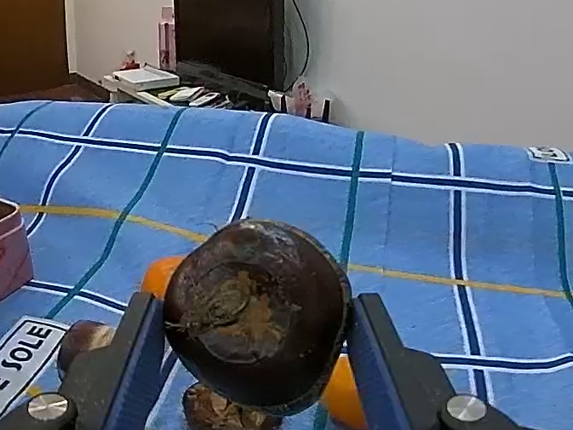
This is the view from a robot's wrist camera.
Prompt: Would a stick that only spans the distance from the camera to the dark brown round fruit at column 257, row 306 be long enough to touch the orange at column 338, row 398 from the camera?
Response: no

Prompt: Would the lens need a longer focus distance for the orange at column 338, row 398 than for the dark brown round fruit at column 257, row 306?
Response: yes

